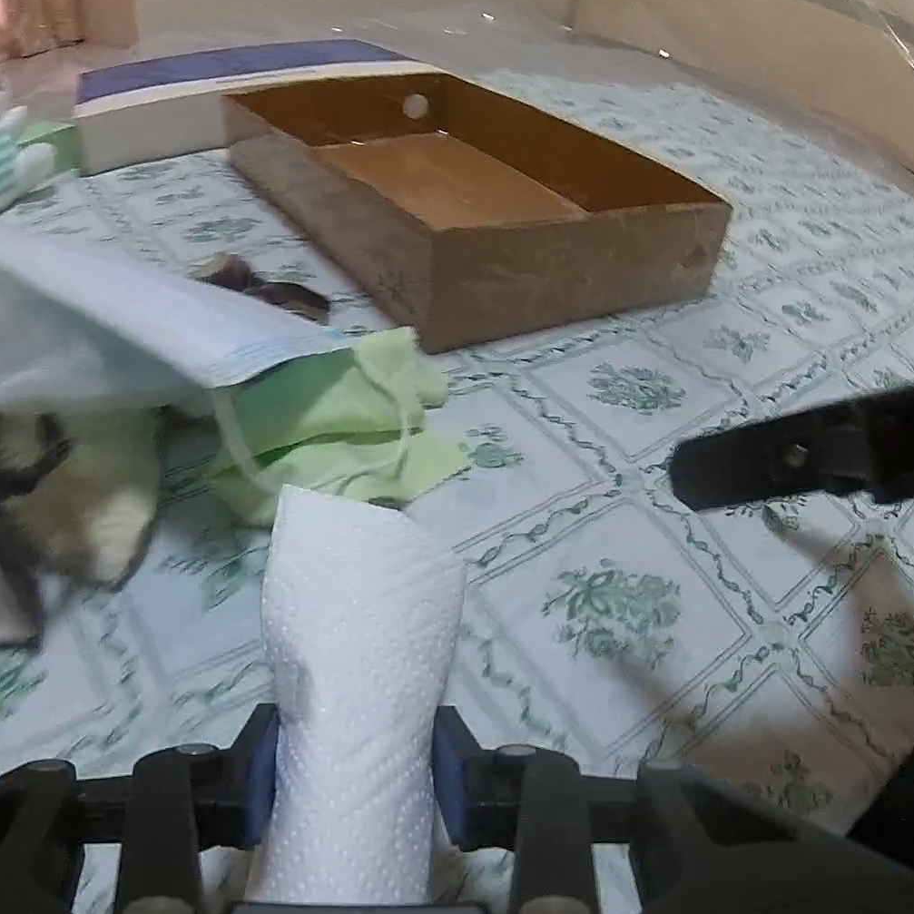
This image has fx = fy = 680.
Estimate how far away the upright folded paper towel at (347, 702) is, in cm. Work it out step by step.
Real span ≈ 3.4 cm
Edges: (274, 694), (434, 712)
Span in pixels = √((434 - 274)² + (712 - 694)²) = 161 px
Depth = focal length × real span / span in pixels = 680 × 3.4 / 161 = 14.4 cm
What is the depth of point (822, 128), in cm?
91.7
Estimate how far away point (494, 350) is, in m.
0.31
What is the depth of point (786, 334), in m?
0.34
